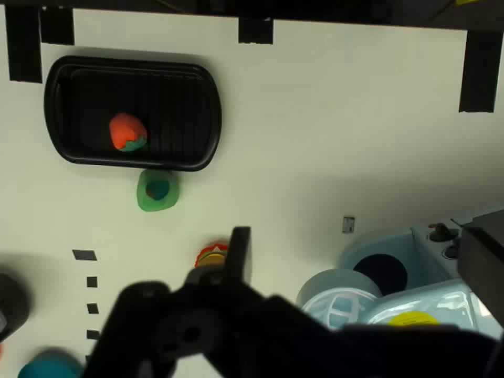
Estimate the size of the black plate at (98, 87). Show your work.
Physical size ≈ 26.0 cm
Edge pixels: (44, 107), (220, 119)
Size in the image = √((220 − 44)² + (119 − 107)²) = 176 px
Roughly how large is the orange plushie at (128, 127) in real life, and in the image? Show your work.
Physical size ≈ 5.4 cm
Edge pixels: (128, 114), (128, 151)
Size in the image = 151 − 114 = 37 px
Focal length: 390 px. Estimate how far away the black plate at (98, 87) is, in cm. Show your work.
Depth = focal length × physical size / size in the image = 390 × 26.0 / 176 = 57.6 cm
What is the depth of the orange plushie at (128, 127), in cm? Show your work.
Depth = focal length × physical size / size in the image = 390 × 5.4 / 37 = 56.9 cm
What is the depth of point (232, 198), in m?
0.61
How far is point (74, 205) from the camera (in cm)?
62.4
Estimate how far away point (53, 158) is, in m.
0.61
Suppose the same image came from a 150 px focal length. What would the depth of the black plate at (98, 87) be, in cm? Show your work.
Depth = focal length × physical size / size in the image = 150 × 26.0 / 176 = 22.2 cm
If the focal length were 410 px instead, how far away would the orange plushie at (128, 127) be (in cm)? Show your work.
Depth = focal length × physical size / size in the image = 410 × 5.4 / 37 = 59.8 cm
